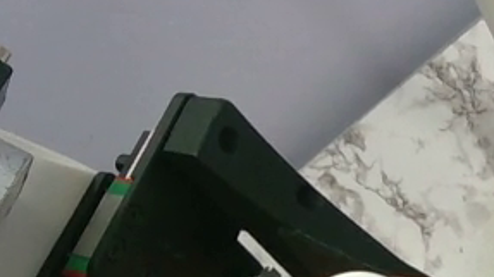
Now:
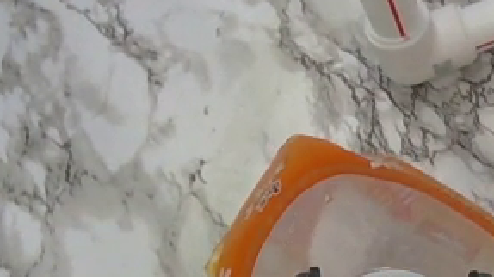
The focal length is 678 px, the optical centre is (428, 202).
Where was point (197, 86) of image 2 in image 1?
[453, 234]
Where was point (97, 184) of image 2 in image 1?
out of view
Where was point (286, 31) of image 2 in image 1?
out of view
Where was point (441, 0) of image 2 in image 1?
out of view
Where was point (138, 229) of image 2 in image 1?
out of view
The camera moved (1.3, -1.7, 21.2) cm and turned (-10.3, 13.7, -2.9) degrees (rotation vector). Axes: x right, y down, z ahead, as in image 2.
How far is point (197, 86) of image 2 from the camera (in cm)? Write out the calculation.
Same point in image 1: (453, 234)
Lens distortion: small
With the camera's turn undone = (453, 234) rotated by (10.3, -13.7, 2.9) degrees = (290, 107)
Disparity in x = 290 − 197 = 93 px
Pixels from centre = 290 − 428 = -138 px
Depth = (focal length × move right − pixels from centre × move ahead) ÷ disparity = (678 × 1.3 − (-138) × 21.2) ÷ 93 = (881.4 − (-2925.6)) ÷ 93 = 3807 ÷ 93 = 40.9 cm
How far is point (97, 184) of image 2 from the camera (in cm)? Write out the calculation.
Same point in image 1: out of view, so can't triangulate
Depth ≈ 39.2 cm
